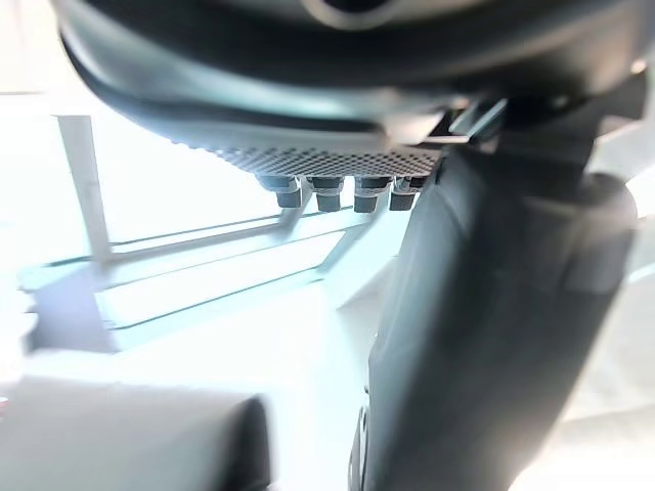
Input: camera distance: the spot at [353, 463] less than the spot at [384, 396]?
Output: Nope
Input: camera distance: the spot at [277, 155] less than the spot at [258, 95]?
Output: Nope
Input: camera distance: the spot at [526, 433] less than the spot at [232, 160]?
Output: Yep
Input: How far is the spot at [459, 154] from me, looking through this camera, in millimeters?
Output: Around 47 mm
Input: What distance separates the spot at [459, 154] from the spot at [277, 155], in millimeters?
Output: Around 40 mm
